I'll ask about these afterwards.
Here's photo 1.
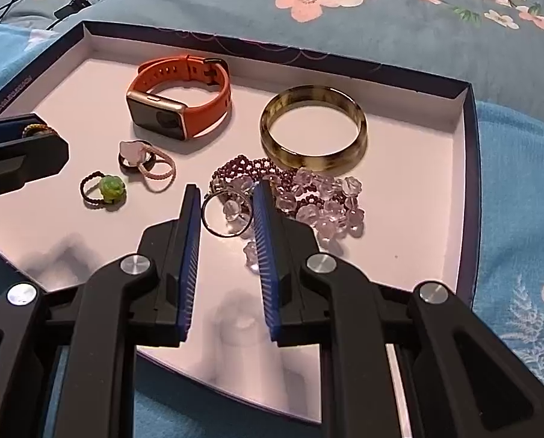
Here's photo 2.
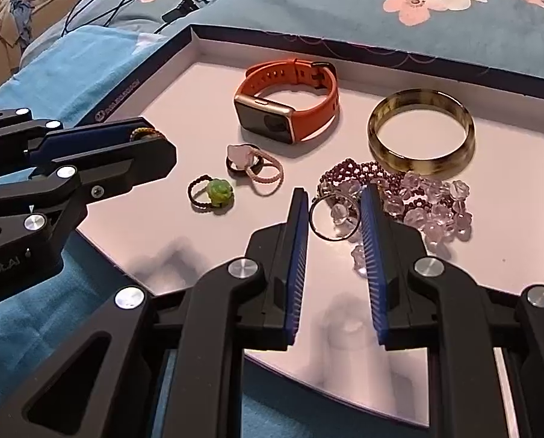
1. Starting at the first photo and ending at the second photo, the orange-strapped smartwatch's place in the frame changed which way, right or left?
Right
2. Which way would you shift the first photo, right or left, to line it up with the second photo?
Right
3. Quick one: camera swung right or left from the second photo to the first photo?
Right
